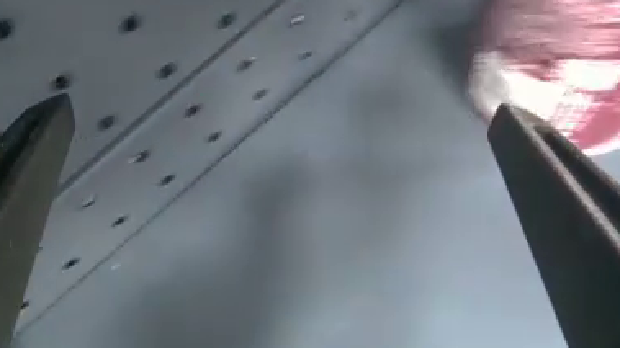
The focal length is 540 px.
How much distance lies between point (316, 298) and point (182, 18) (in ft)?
0.356

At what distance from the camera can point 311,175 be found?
0.719 feet

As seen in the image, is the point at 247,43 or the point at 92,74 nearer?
the point at 92,74

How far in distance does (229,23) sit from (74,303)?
128 mm

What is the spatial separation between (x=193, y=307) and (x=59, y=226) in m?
0.059

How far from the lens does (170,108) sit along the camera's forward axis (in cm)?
18.4

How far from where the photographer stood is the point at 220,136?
0.216 metres

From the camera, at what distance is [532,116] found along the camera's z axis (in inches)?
4.82

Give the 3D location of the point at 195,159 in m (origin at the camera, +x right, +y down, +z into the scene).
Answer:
(-0.046, -0.006, 0.214)

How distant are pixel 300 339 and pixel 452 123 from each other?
10.0cm

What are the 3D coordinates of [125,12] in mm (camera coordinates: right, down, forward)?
(-51, -44, 143)

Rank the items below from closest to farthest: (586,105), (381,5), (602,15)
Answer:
1. (602,15)
2. (586,105)
3. (381,5)

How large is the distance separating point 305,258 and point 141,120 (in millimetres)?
79

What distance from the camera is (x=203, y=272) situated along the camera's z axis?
211mm

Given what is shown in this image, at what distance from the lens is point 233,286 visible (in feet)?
0.679

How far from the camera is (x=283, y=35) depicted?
0.201 metres

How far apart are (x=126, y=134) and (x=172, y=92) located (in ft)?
0.069

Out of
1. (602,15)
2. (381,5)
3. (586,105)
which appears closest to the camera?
(602,15)

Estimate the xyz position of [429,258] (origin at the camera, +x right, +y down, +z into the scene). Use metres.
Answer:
(0.041, 0.030, 0.203)

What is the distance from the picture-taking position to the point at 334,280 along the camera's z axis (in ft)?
0.667

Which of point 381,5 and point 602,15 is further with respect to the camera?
point 381,5

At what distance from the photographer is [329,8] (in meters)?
0.208

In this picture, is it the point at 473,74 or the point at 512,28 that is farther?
the point at 473,74
